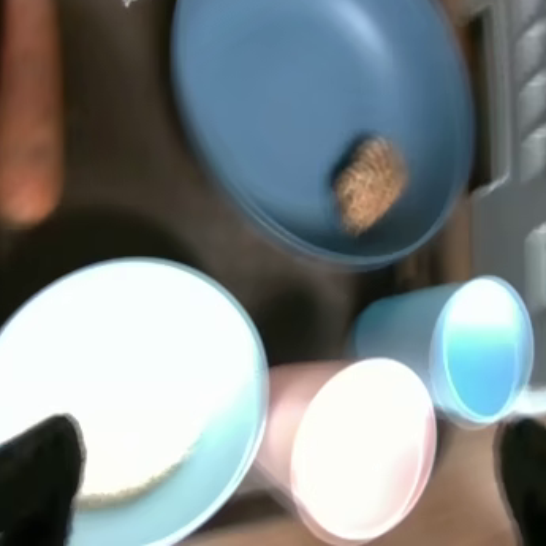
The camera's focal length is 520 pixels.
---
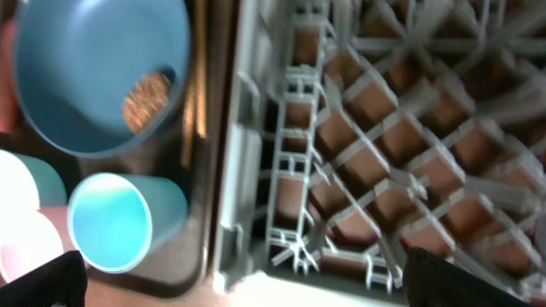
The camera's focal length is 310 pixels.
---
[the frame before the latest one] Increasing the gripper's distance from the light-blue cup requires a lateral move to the left.
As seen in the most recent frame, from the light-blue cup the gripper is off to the right.
